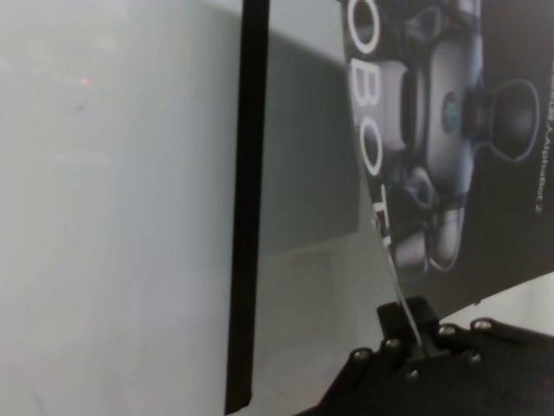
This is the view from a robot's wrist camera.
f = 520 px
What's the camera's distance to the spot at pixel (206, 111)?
0.199 m
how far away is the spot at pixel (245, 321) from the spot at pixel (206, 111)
0.091 m
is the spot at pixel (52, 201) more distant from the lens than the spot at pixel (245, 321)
Nope
